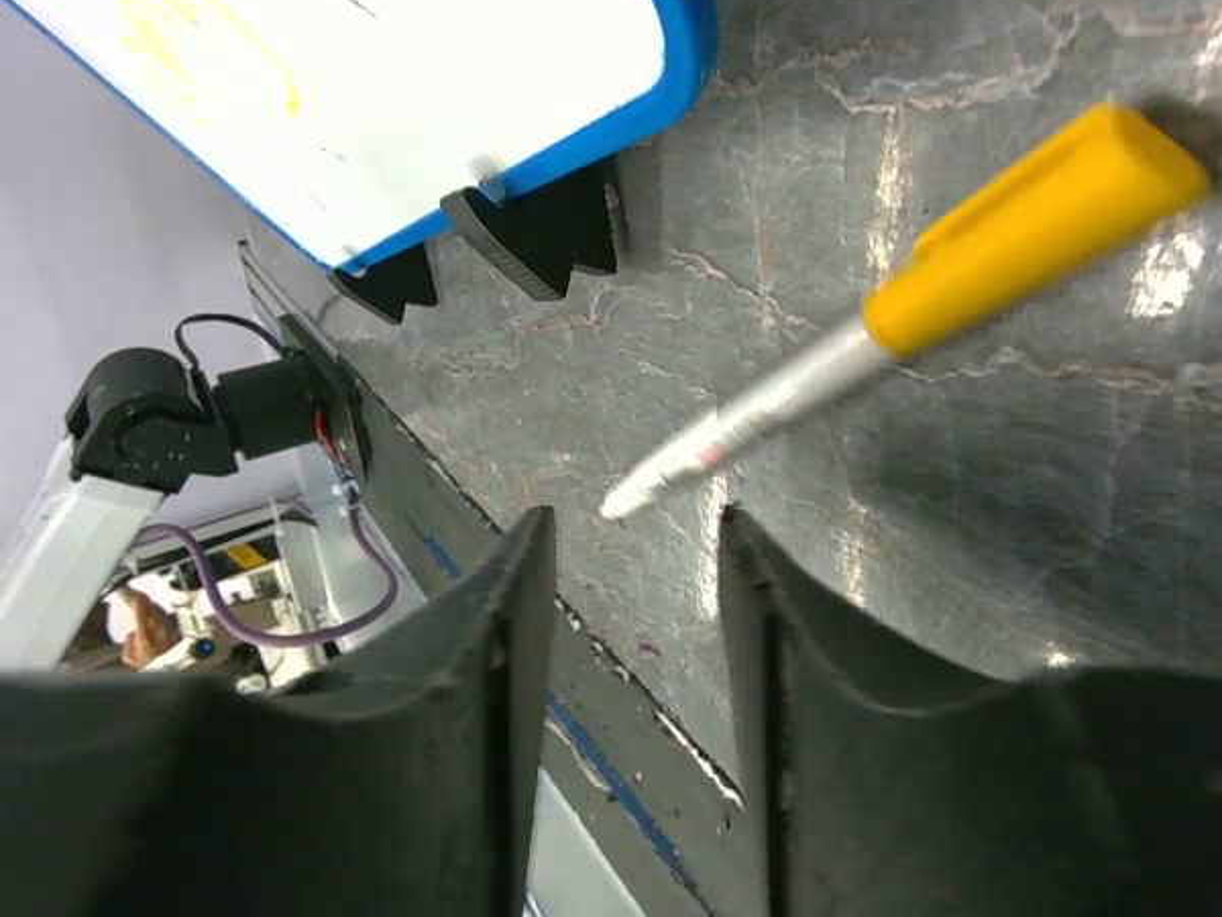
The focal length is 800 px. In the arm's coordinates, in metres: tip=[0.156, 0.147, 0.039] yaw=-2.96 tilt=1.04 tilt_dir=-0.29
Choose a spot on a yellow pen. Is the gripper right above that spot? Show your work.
Yellow pen: pixel (1102, 182)
Going straight down, the gripper lands at: (769, 475)
Gap right in the picture ~ 0.060 m
Gap up in the picture ~ 0.069 m
Picture right, in the arm's axes = (cos(yaw), sin(yaw)) = (cos(-2.96), sin(-2.96)) = (-0.984, -0.181)
Picture up, in the arm's axes = (-sin(yaw), cos(yaw)) = (0.181, -0.984)
Move = gap right * picture right + gap up * picture up = 0.060 * (-0.984, -0.181) + 0.069 * (0.181, -0.984) = (-0.047, -0.079) m
Goal = tip + move = (0.156, 0.147) + (-0.047, -0.079) = (0.109, 0.068) m
Length of the move = sqrt((-0.047)**2 + (-0.079)**2) = 0.092 m
Lined up (within 0.02 m)? 0.092 >= 0.02, so no
